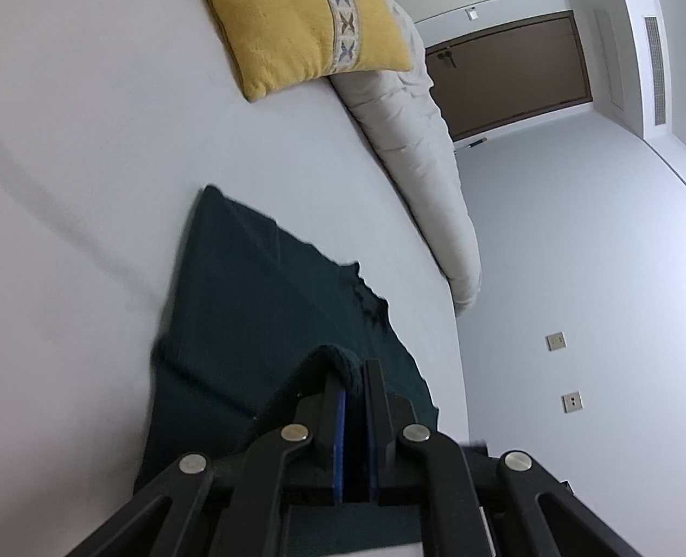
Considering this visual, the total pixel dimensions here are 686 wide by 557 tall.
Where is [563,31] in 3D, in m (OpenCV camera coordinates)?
(1.745, -1.986, 1.662)

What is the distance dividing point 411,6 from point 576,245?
1.936m

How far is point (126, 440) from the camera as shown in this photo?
0.442 feet

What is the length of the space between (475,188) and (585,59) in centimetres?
163.0

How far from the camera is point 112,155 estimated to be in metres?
0.173

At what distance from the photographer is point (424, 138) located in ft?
2.375

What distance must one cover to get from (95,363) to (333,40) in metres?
0.484

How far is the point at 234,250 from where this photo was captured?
25.2 cm

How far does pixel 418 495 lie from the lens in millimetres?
64

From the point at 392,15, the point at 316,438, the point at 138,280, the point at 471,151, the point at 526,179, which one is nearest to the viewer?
the point at 316,438

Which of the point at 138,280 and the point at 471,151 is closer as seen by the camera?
the point at 138,280

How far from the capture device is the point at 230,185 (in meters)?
0.282

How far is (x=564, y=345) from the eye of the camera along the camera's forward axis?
132.8 centimetres

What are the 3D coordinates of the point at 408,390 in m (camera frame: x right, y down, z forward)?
(0.099, 0.172, 0.485)

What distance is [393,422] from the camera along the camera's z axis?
8.6 centimetres

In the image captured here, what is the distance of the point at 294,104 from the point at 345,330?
33.7 cm

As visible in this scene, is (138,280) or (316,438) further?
(138,280)
